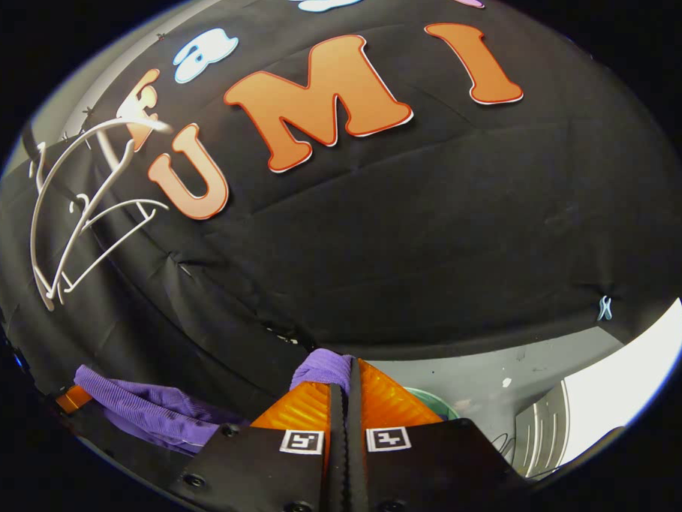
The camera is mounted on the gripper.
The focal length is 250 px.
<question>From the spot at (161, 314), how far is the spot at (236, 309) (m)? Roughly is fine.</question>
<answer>About 0.38m</answer>
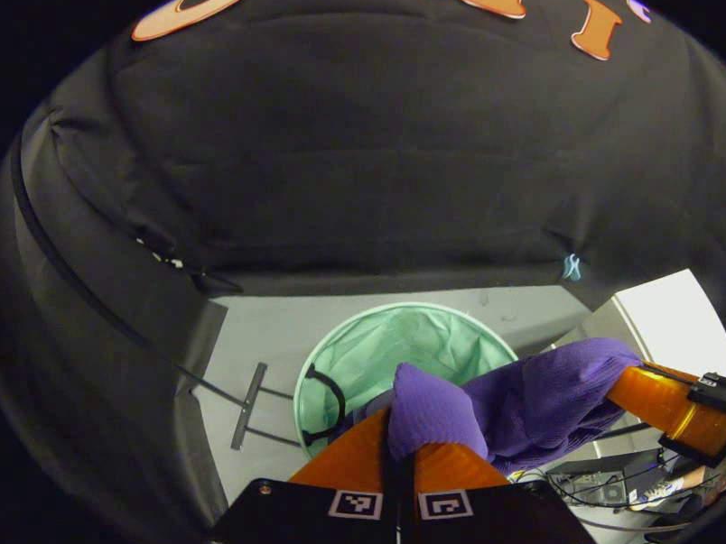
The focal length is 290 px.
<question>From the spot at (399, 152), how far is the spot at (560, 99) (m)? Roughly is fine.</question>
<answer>About 0.25m</answer>
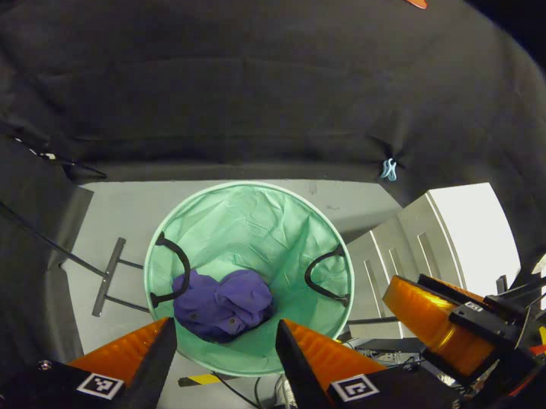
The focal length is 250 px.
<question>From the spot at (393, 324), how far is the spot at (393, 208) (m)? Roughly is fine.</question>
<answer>About 0.43m</answer>
